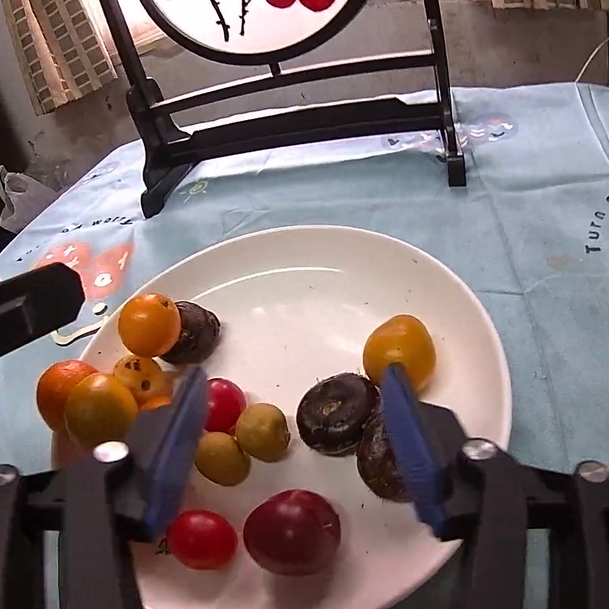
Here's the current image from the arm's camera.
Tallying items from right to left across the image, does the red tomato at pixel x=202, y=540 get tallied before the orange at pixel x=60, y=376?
yes
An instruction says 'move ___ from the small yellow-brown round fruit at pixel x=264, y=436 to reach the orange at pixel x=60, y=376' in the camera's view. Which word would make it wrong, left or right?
right
